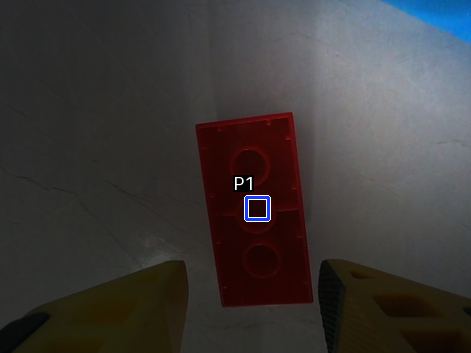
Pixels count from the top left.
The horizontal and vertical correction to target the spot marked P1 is 0.1 centimeters to the right and 0.8 centimeters up.
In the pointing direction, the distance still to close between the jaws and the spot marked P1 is 2.2 centimeters.
